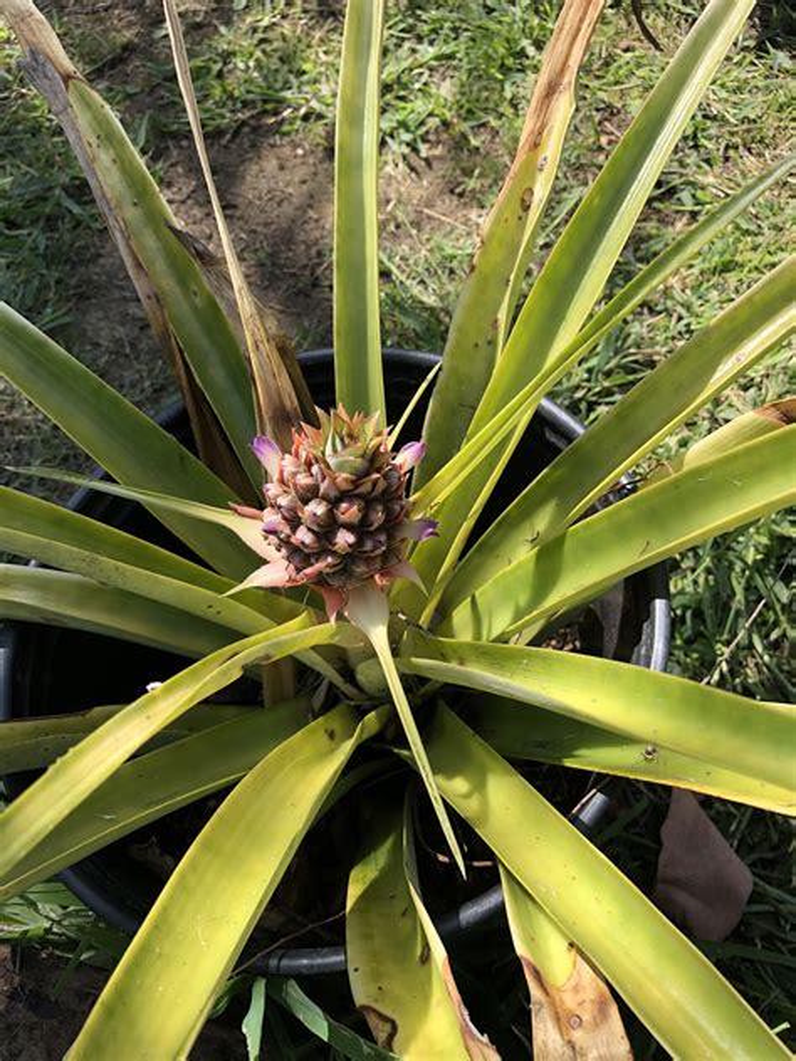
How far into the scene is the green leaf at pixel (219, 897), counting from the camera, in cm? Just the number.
76.0
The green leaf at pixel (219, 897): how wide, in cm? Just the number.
4.5
